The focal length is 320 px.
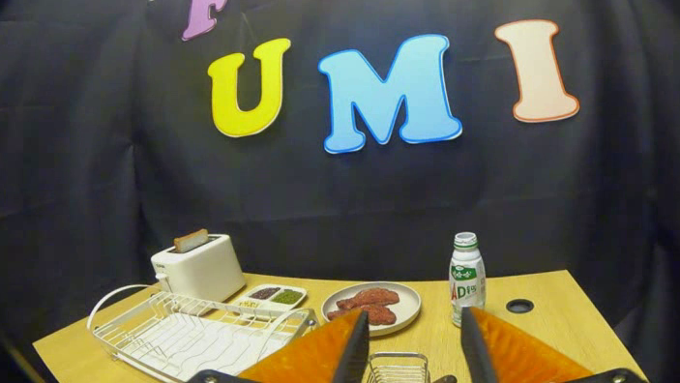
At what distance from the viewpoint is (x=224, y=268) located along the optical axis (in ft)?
2.47

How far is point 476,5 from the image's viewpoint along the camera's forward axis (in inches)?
24.23

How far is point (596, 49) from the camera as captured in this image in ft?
1.64

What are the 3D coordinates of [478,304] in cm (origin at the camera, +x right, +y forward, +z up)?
(21.3, 44.7, -21.3)

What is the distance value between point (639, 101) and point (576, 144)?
223 mm

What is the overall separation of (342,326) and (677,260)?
2.598ft

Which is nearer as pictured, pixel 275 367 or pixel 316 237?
pixel 275 367

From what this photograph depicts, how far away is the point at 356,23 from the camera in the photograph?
0.75m

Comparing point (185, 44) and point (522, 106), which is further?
point (185, 44)

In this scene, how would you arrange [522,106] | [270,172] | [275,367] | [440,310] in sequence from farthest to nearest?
[270,172], [522,106], [440,310], [275,367]

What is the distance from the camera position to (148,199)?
1047 mm

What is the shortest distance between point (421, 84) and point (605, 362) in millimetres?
743

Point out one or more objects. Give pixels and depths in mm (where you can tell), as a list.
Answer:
- small divided tray (272, 298): 696 mm
- pale wooden table (555, 311): 426 mm
- white wire dish rack (179, 326)
- white toaster (197, 265): 668 mm

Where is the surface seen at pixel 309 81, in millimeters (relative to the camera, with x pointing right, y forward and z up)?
(-98, 820, 339)

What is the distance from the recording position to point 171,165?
1002mm

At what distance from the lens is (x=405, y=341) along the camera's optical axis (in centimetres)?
47.2

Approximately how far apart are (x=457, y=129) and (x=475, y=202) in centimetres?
20.3

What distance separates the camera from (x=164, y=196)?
3.352 feet
